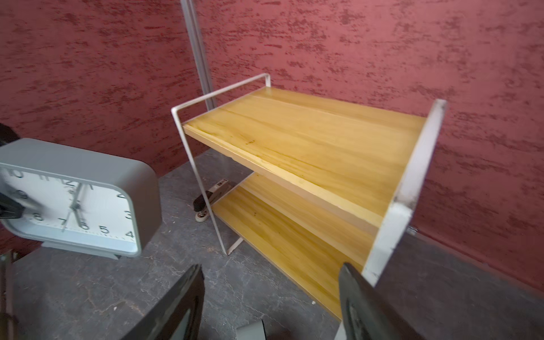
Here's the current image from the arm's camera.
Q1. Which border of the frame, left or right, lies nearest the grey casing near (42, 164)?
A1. left

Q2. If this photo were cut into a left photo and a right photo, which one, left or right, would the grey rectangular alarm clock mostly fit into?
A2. left

